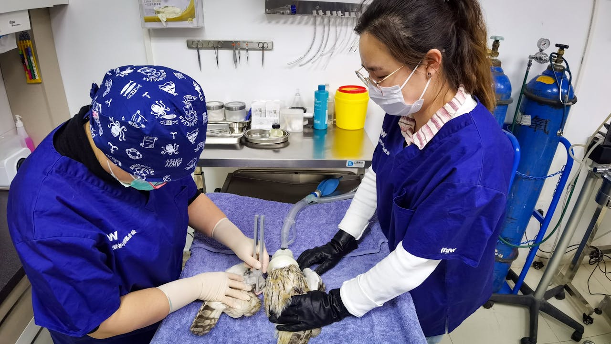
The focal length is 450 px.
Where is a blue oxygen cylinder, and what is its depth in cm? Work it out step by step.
Position in the image: (533, 154)
Opposite edges: (495, 292), (563, 46)
Apparent span = sqrt((563 - 495)^2 + (292 - 46)^2) = 255 px
Real span ≈ 118.1 cm
Depth = focal length * real span / apparent span = 450 * 118.1 / 255 = 208.4 cm
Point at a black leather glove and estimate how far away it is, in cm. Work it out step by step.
Position in the image: (311, 311)
Opposite edges: (272, 322), (342, 302)
Apparent span = sqrt((342 - 272)^2 + (322 - 302)^2) = 73 px
Real span ≈ 18.9 cm
Depth = focal length * real span / apparent span = 450 * 18.9 / 73 = 116.5 cm
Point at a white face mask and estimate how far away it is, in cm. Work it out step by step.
Position in the image: (396, 98)
Opposite edges: (369, 97), (423, 100)
Apparent span = sqrt((423 - 369)^2 + (100 - 97)^2) = 54 px
Real span ≈ 14.5 cm
Depth = focal length * real span / apparent span = 450 * 14.5 / 54 = 120.8 cm
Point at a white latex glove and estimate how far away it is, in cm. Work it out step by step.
Position in the image: (206, 289)
Opposite edges: (158, 288), (248, 285)
Apparent span = sqrt((248 - 158)^2 + (288 - 285)^2) = 90 px
Real span ≈ 23.9 cm
Depth = focal length * real span / apparent span = 450 * 23.9 / 90 = 119.5 cm
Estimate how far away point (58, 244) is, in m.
0.935
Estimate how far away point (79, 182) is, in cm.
101.5
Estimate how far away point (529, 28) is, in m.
2.131
